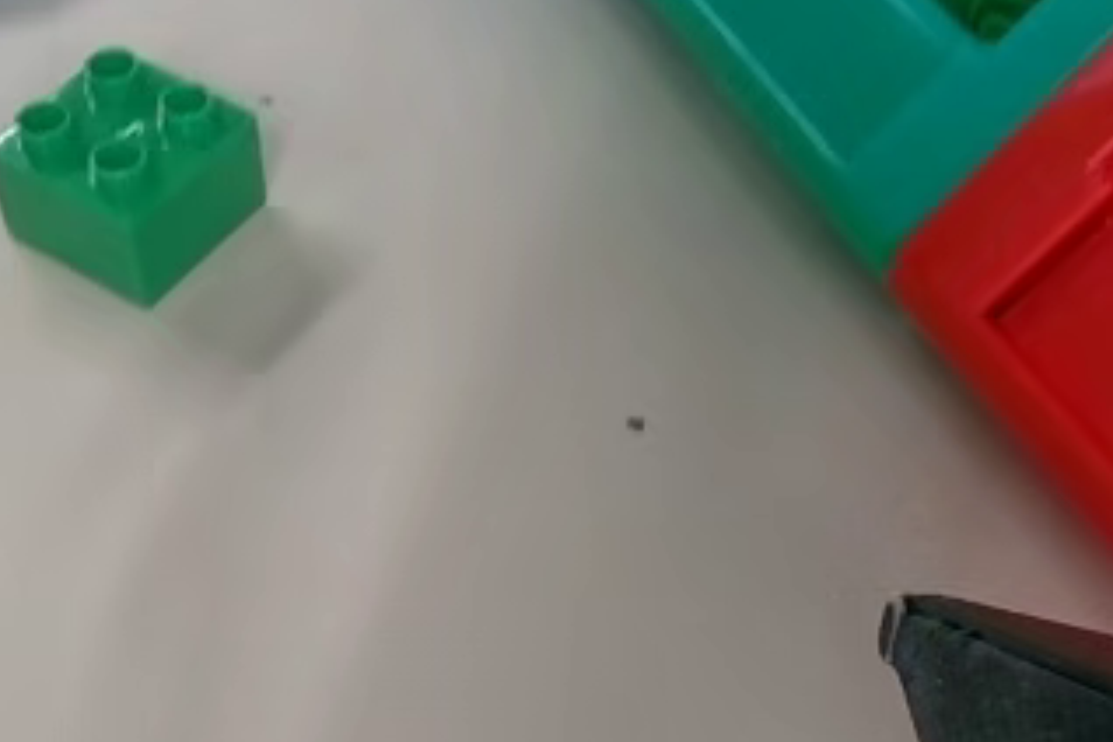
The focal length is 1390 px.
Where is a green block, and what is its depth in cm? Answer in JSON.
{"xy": [124, 173], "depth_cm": 21.2}
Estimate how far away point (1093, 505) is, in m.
0.173
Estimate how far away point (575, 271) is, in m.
0.237
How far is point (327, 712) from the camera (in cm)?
19.2
